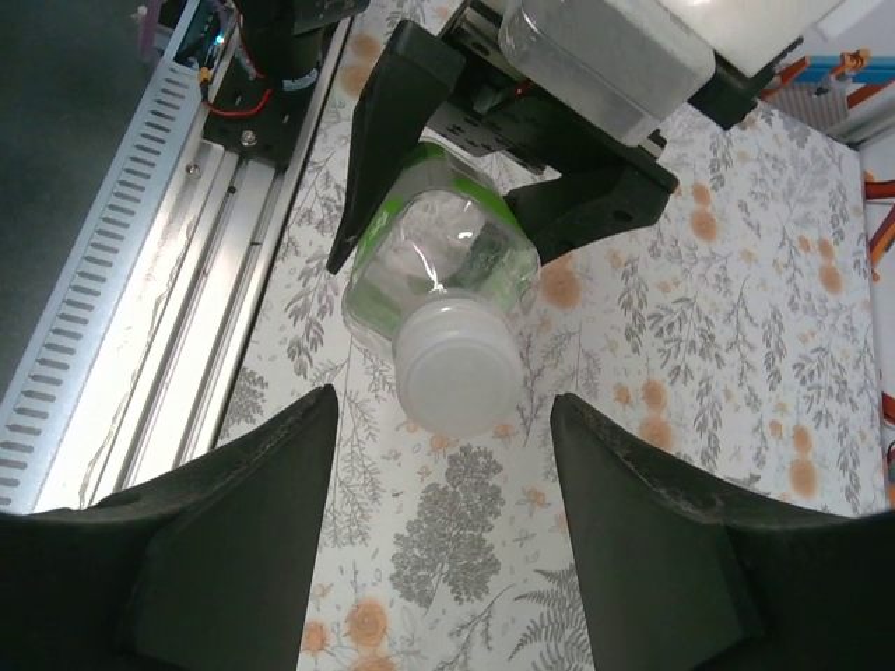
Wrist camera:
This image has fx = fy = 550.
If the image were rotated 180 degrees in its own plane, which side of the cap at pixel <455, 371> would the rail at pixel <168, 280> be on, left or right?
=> right
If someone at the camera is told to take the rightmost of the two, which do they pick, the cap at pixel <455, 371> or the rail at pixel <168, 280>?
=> the cap
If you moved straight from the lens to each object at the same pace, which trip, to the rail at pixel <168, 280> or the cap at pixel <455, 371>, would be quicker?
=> the cap
